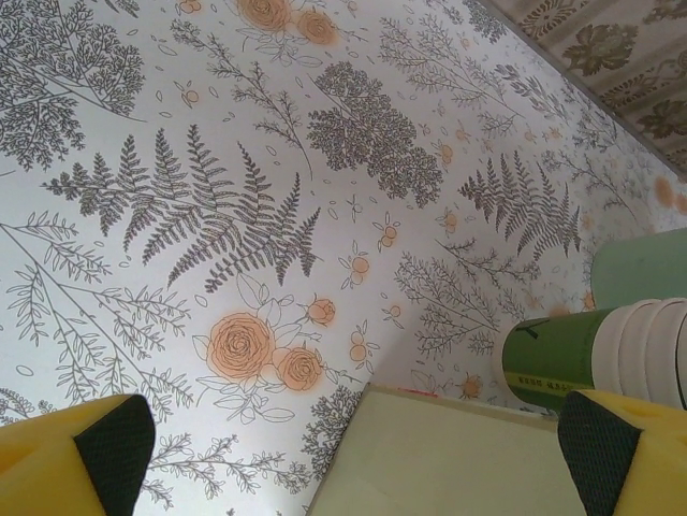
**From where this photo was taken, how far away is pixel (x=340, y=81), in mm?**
318 millimeters

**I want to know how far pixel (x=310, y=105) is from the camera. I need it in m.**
0.303 meters

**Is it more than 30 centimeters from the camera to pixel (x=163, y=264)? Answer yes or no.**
no

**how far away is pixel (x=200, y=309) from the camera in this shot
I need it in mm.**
247 millimeters

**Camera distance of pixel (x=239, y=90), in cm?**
28.0 centimeters

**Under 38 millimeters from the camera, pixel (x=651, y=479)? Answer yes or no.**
no

